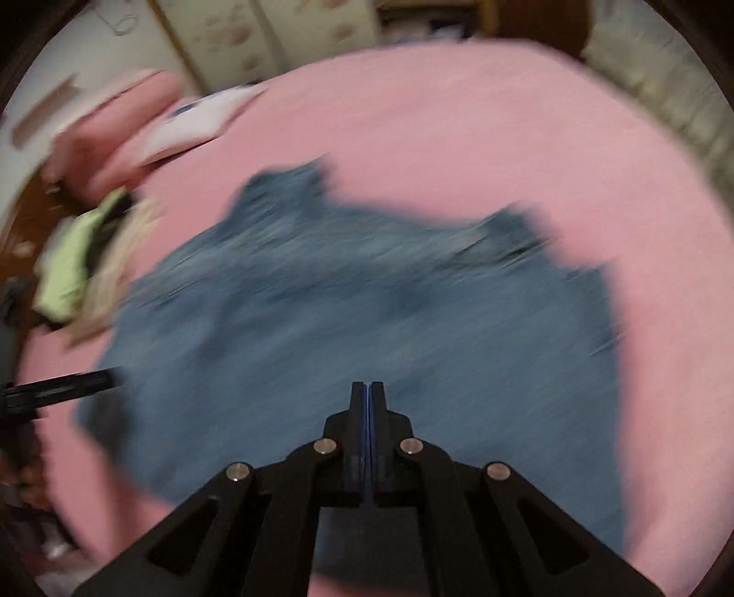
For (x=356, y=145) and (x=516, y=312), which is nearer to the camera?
(x=516, y=312)

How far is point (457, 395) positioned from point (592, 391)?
8.8 cm

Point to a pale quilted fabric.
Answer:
[665, 92]

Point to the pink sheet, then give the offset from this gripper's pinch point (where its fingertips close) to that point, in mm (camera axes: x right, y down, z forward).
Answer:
[459, 115], offset (125, -311, 173)

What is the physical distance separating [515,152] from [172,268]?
409mm

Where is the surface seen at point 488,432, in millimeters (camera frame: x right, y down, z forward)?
(66, 64, 135)

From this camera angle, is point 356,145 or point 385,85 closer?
point 356,145

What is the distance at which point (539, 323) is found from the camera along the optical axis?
15.6 cm

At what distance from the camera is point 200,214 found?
1.139 ft

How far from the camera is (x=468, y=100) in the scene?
1.070 feet

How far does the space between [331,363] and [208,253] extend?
192 mm

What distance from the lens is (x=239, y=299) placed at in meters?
0.221

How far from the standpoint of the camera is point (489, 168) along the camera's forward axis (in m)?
0.234

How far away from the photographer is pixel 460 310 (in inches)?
6.87

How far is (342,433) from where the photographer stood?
89 millimetres

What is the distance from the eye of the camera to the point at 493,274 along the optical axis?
0.592 ft

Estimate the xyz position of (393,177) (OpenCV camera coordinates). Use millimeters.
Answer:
(26, -137, 258)

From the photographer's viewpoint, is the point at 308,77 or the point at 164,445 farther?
the point at 308,77

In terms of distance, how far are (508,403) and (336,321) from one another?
0.122 metres

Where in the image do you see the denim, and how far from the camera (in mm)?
[349, 322], 190 mm
